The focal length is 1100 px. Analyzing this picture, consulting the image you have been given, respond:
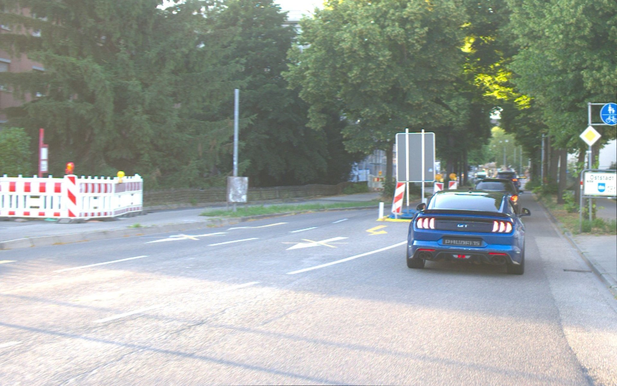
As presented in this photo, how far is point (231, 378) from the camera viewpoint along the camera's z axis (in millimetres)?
8206

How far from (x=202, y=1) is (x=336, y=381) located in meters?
36.3

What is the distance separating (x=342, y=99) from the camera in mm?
65347

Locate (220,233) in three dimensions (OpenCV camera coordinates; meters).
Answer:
(-2.02, 1.03, 25.91)

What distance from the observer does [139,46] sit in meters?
43.3

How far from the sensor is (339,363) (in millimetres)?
9006

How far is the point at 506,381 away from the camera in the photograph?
8.57m

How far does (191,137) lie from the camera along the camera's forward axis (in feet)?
139

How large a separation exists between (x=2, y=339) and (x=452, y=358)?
3967 millimetres

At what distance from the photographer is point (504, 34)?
6444 cm

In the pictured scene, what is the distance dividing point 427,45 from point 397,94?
123 inches

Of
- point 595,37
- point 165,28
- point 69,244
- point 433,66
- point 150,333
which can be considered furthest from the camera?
point 433,66

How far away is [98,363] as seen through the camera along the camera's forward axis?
876 centimetres

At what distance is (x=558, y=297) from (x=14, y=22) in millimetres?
31192

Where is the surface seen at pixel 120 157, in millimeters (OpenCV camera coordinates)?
(-7148, -1210, 42463)

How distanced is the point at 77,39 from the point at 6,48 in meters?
7.56

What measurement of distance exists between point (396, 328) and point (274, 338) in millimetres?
1551

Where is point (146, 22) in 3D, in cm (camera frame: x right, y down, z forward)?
(-619, -642, 4265)

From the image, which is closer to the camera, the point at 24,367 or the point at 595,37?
the point at 24,367

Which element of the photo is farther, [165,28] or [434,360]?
[165,28]

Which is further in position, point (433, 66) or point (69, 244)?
point (433, 66)

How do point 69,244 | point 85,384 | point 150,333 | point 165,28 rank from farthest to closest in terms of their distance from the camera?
point 165,28 → point 69,244 → point 150,333 → point 85,384

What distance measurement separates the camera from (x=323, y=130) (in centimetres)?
6491
